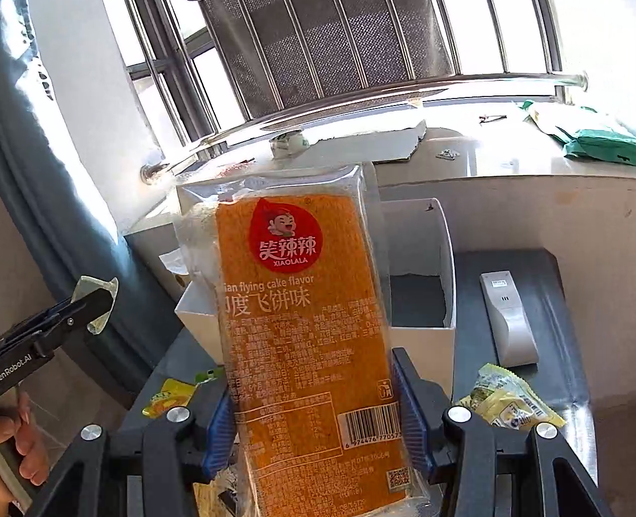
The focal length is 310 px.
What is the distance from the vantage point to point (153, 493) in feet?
0.137

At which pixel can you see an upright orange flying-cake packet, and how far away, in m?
(307, 355), 0.094 m

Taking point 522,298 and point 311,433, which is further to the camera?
point 522,298

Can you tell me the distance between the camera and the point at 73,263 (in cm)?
54.6

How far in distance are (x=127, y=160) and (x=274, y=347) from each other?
0.868 metres

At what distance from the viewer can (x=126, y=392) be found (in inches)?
35.58

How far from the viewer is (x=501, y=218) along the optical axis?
0.382 meters

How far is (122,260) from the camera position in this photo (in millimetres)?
612

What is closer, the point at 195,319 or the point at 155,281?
the point at 195,319

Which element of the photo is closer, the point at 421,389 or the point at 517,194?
the point at 421,389

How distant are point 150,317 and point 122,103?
24.37 inches

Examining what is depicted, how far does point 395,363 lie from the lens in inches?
3.98

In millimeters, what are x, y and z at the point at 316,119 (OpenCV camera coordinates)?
(-5, -406, 842)

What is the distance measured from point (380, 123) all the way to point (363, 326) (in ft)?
2.404

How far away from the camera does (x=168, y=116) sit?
88.0 cm

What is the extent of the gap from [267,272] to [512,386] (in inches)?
8.77

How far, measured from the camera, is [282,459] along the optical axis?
0.269ft

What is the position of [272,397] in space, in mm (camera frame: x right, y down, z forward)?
(-14, 43, 88)
